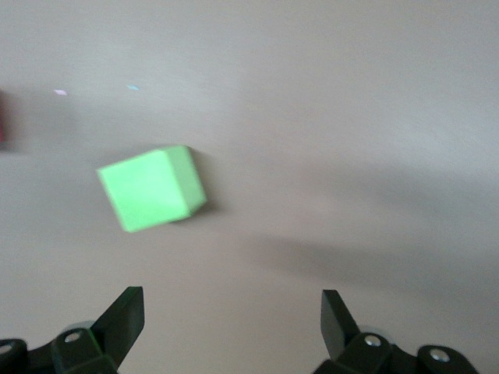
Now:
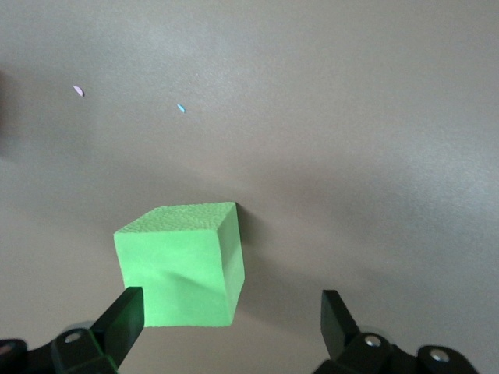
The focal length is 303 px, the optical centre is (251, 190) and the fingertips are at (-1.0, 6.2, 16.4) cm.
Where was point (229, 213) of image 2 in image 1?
[180, 149]
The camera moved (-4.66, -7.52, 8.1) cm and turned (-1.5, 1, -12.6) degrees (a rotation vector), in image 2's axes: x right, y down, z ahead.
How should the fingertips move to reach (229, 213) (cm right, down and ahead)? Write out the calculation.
Match in image 1: (180, 149)
Lens distortion: small
Without the rotation = (180, 149) rotated by (1.5, -1, 12.6) degrees = (186, 126)
Parallax in y = 126 - 213 = -87 px
Pixels from centre = 126 - 190 = -64 px
Depth = (focal length × move down - pixels from centre × move ahead) / parallax = (303 × (-7.52) - (-64) × 8.1) / (-87) = (-2278.56 - (-518.4)) / (-87) = -1760.16 / (-87) = 20.2 cm
Right of the camera = (x - centre x) × depth / focal length = (229 - 251) × 20.2 / 303 = -1.5 cm
Down from the camera = (y - centre y) × depth / focal length = (213 - 190) × 20.2 / 303 = 1.5 cm
Offset = (right, down, depth) - fingertips = (-1.5, 1.5, 20.2) - (-1.0, 6.2, 16.4) = (-0.5, -4.7, 3.8) cm
If I closed now, would that point be between the fingertips? no
